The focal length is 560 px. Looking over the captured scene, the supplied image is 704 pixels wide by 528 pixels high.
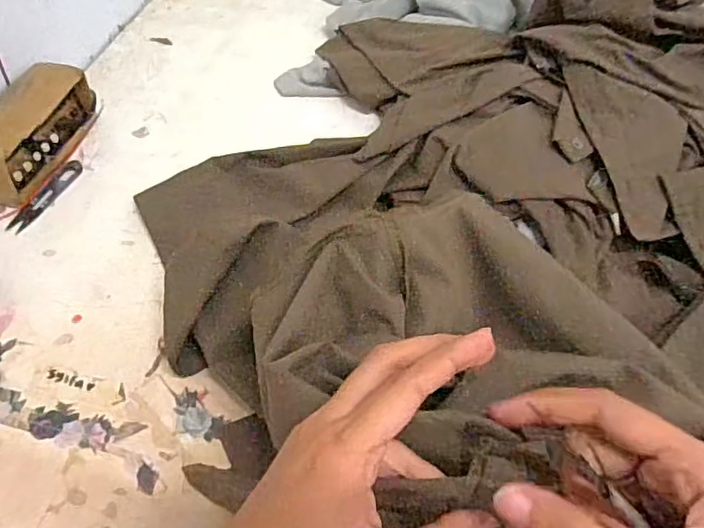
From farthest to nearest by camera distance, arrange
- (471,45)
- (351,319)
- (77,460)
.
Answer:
(471,45)
(77,460)
(351,319)

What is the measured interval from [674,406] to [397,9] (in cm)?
66.5

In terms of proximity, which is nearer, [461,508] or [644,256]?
[461,508]

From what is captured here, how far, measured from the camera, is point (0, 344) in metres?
0.482

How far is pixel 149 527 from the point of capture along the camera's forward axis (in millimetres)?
415

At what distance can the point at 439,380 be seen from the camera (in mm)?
251

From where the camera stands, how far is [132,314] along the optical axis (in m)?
0.522

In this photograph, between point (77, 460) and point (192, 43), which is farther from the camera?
point (192, 43)

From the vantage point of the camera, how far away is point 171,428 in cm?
45.7

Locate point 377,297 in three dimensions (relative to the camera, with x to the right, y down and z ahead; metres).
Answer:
(0.015, 0.020, 0.362)

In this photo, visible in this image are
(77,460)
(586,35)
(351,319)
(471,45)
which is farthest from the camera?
(471,45)

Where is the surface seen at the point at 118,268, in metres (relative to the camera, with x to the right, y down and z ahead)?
(-0.238, 0.005, 0.551)

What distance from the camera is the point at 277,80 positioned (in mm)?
755

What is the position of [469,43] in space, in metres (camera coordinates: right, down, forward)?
(0.148, -0.282, 0.720)

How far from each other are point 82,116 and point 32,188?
116mm

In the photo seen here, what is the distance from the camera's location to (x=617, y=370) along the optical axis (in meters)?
0.373

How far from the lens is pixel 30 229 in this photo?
1.862ft

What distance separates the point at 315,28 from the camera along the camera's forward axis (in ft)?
2.729

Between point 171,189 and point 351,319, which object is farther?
point 171,189

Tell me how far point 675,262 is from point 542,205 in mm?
120

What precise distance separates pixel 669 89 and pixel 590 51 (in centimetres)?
8.2

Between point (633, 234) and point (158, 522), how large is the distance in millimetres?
471

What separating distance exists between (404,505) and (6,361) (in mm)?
387
